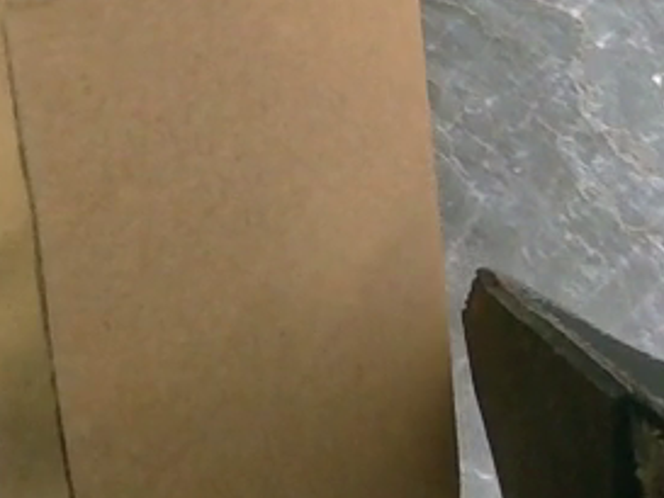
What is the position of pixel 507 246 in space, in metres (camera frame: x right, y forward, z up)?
(0.060, 0.338, 0.001)

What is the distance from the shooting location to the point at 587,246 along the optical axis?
346mm

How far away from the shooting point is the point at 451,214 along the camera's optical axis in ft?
1.08

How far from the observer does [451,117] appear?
32.2 centimetres

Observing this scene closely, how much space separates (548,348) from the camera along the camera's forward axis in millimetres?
119

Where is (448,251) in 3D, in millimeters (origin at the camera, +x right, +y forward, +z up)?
(40, 340, 0)

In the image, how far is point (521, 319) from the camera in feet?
0.42

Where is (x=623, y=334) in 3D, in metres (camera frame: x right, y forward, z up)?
(0.104, 0.358, -0.030)

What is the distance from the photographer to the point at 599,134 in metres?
0.34

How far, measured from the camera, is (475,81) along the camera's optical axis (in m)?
0.32

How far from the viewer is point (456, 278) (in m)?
0.34

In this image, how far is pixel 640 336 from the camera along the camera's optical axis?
361 mm
